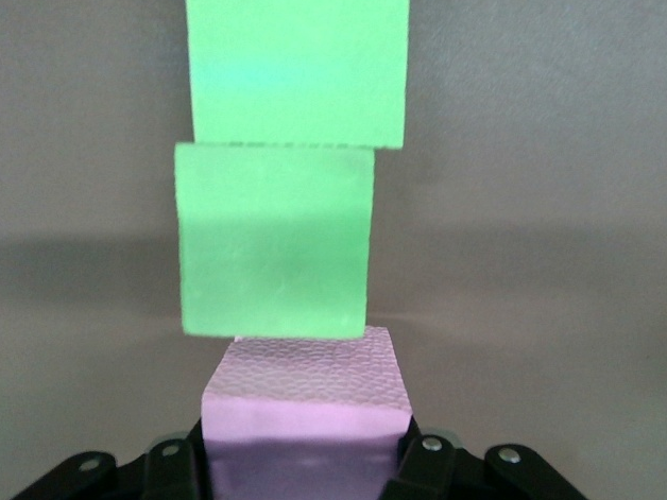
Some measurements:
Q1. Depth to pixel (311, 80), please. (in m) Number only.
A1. 0.121

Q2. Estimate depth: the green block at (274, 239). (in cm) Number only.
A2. 12.7

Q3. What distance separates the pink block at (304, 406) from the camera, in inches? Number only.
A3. 4.1

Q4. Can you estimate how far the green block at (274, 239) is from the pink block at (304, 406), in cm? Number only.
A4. 5.0

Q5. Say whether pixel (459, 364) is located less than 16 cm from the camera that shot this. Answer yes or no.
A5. No.

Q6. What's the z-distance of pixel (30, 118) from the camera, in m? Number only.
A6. 0.170

